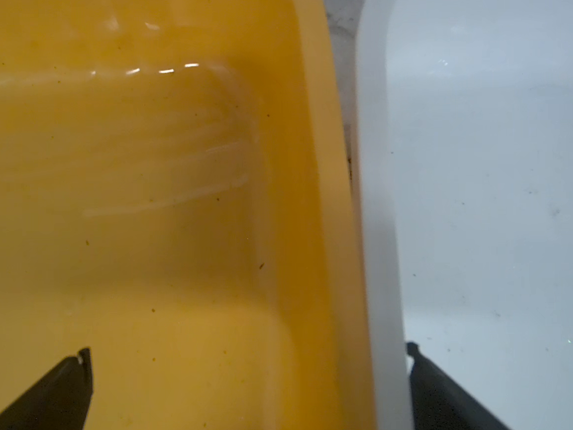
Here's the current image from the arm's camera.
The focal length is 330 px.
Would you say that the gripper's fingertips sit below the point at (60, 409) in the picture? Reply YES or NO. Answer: NO.
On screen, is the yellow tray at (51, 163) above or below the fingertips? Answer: Above.
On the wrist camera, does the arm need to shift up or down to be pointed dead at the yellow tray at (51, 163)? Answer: Up.
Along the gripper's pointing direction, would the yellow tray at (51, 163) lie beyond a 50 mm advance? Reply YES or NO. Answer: YES.
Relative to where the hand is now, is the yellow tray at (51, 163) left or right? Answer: Left.
